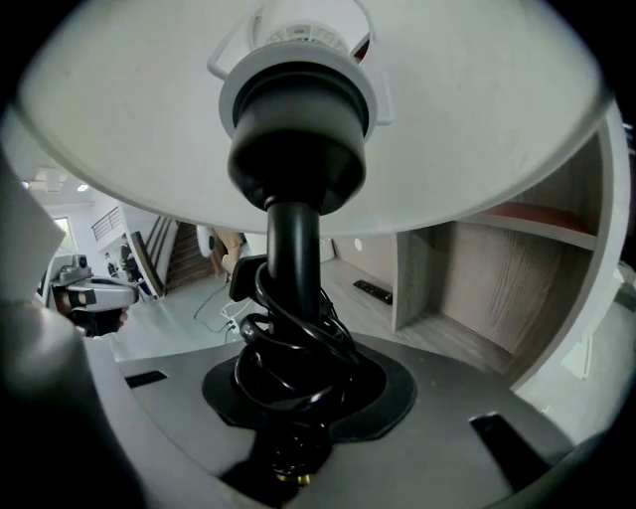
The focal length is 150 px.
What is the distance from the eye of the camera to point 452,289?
267 mm

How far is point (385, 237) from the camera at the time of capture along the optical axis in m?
0.431

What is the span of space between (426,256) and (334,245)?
1.736 feet

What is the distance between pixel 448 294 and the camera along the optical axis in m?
0.279

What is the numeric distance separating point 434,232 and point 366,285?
0.272m

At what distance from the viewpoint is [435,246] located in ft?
0.928

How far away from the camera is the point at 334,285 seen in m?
0.560

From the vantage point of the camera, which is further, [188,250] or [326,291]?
[188,250]

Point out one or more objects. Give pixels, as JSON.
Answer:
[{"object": "coiled power cord", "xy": [283, 354]}]

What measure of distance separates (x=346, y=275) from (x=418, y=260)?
347 mm

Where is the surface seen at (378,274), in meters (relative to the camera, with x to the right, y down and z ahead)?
(0.219, 0.074, 0.518)

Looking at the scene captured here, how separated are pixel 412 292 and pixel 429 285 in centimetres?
7.3

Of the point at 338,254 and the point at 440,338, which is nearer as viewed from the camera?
the point at 440,338

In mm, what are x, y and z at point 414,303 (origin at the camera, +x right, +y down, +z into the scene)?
(230, 116, 310)

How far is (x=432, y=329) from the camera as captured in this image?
0.274 meters

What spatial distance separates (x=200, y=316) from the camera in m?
1.313

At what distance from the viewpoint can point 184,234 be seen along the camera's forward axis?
3.026 meters
